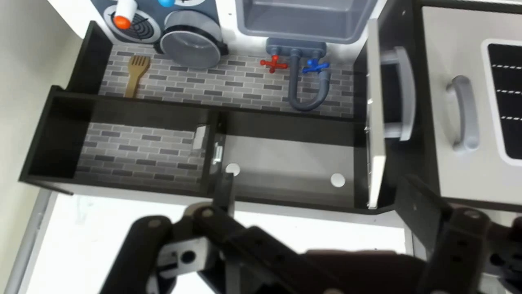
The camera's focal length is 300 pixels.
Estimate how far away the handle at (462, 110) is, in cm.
37.4
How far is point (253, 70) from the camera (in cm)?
69.8
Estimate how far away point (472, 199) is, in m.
0.346
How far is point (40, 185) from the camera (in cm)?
54.6
